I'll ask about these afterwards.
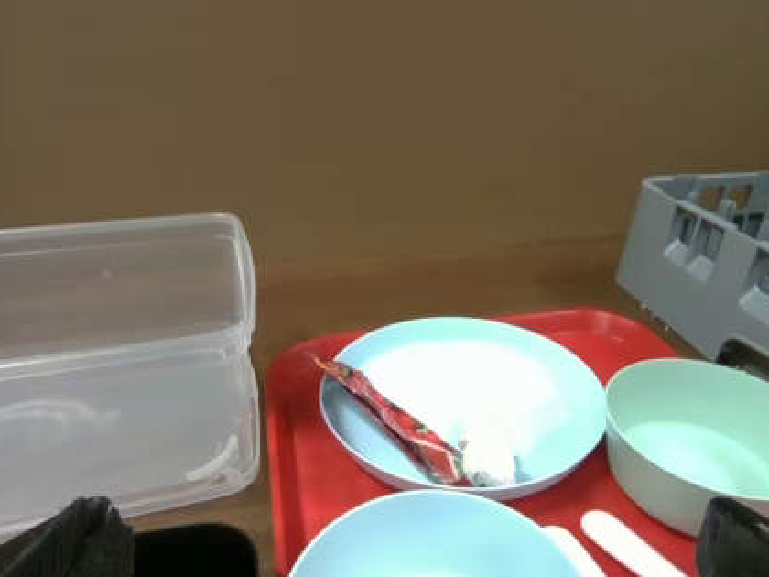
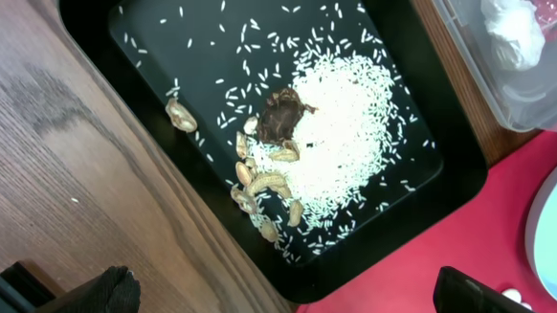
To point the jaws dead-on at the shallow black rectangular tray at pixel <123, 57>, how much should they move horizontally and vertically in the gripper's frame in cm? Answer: 11.5 centimeters to the left, then 4.9 centimeters up
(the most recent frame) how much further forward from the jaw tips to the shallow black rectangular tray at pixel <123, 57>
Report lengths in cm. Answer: around 16.2 centimeters
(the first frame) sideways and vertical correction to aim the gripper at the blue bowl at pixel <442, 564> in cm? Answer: 1.3 centimeters to the right, then 14.2 centimeters down
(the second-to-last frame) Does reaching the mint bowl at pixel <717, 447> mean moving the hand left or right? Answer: right
